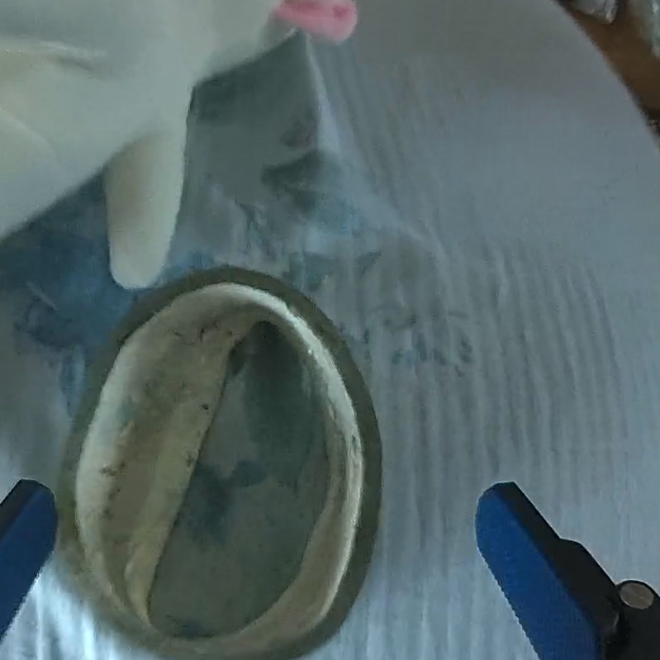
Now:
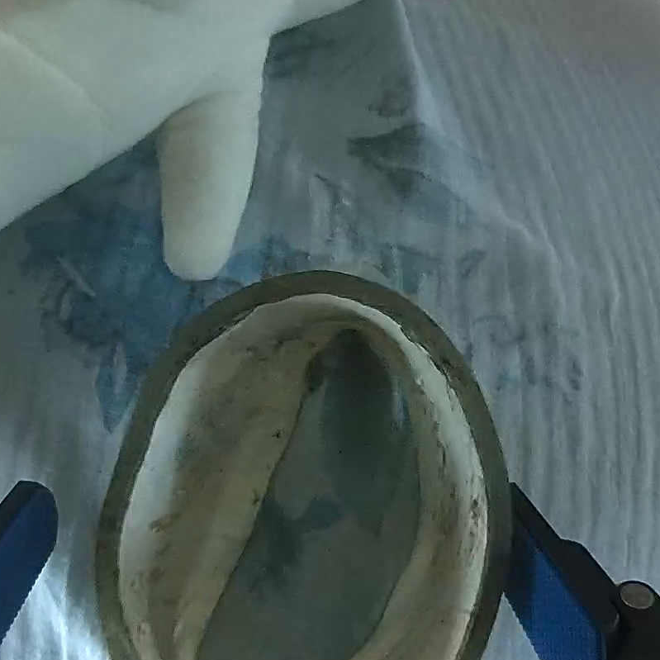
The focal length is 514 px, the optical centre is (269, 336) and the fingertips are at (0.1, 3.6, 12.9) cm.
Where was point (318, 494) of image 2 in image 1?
[244, 457]
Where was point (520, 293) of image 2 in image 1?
[411, 285]
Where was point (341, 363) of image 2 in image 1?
[258, 349]
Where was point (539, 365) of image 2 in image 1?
[430, 344]
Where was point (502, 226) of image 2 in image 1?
[394, 231]
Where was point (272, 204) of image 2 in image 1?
[198, 225]
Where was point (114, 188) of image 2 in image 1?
[70, 222]
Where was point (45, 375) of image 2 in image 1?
[17, 377]
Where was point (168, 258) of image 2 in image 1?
[115, 273]
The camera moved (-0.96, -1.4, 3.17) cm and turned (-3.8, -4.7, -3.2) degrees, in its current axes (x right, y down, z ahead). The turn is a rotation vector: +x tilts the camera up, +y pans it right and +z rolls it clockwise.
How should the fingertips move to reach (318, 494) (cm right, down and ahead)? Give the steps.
Match in image 1: (244, 457)
Lens distortion: small
With the camera's turn undone = (244, 457) rotated by (3.8, 4.7, 3.2) degrees = (281, 421)
Disparity in y = 421 - 494 = -73 px
Pixels from centre = 421 - 336 = 85 px
Depth = (focal length × move down - pixels from centre × move ahead) / disparity = (514 × (-1.4) - 85 × 3.17) / (-73) = (-719.6 - 269.45) / (-73) = -989.05 / (-73) = 13.5 cm
Right of the camera ≈ 1.3 cm
Down from the camera ≈ 4.3 cm
From the fingertips = (right, down, depth) - fingertips = (1.3, 4.3, 13.5) - (0.1, 3.6, 12.9) = (1.2, 0.7, 0.6) cm
Would closing now pinch that exact spot? yes
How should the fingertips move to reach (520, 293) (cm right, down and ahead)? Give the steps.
Match in image 1: (411, 285)
Lens distortion: too large to triangulate
Estimated depth ≈ 14.6 cm
Right of the camera ≈ 7.8 cm
Down from the camera ≈ -1.3 cm
From the fingertips = (right, down, depth) - fingertips = (7.8, -1.3, 14.6) - (0.1, 3.6, 12.9) = (7.7, -4.9, 1.7) cm
Would closing now pinch that exact spot? no
